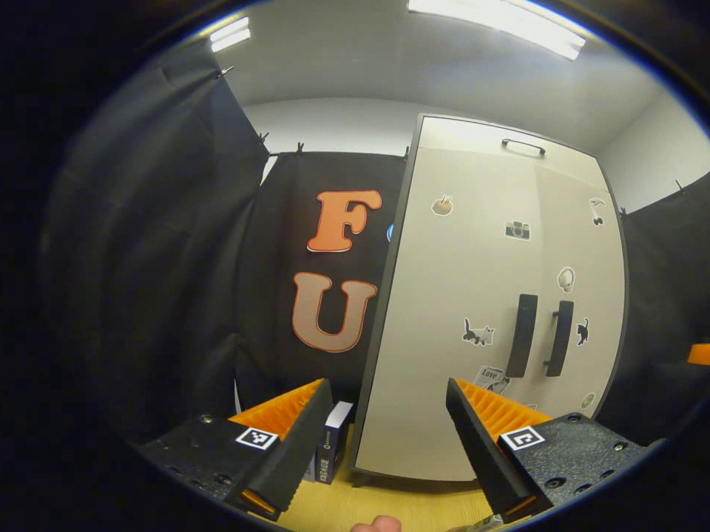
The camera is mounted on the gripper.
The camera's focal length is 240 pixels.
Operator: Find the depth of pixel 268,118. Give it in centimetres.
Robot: 176.0cm
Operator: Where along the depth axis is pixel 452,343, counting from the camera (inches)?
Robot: 14.5in
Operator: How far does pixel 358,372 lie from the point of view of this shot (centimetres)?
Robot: 81.4cm
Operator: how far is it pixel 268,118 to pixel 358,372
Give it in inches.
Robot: 95.8in
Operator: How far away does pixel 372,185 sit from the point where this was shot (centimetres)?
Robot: 93.1cm
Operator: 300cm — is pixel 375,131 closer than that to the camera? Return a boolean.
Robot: true
